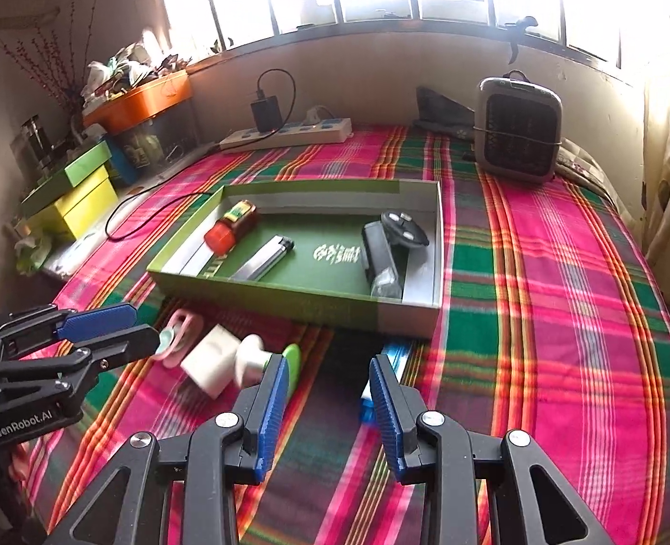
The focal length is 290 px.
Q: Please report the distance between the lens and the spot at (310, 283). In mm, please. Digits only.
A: 232
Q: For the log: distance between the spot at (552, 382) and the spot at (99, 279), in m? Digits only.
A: 0.479
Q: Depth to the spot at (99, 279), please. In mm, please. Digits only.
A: 294
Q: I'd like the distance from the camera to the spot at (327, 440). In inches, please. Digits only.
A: 5.7
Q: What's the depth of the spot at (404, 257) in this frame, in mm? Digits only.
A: 238
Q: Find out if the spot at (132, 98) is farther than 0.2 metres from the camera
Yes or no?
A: yes
